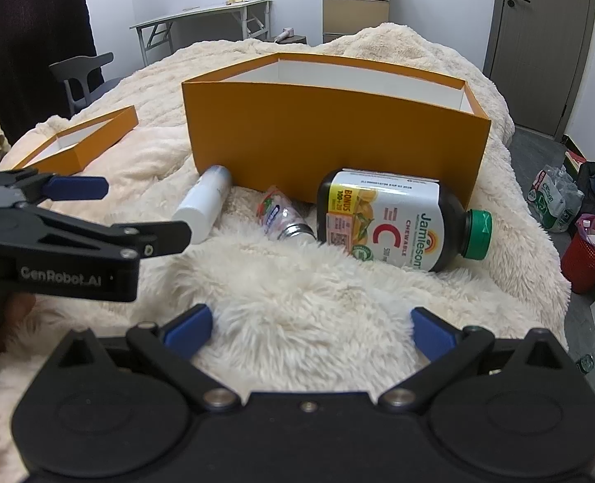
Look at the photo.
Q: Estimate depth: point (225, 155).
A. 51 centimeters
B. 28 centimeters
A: B
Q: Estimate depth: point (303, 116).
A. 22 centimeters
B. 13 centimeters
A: A
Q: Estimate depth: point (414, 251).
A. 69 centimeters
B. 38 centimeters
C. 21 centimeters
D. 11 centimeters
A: C
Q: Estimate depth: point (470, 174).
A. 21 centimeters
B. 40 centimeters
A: A
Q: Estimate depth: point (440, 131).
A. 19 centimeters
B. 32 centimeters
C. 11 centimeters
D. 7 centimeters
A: A
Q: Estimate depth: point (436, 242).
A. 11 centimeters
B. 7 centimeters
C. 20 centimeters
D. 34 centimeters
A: C
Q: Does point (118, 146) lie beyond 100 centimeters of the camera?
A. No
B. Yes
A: A
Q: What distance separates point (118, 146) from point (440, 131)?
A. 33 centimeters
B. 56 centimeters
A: B
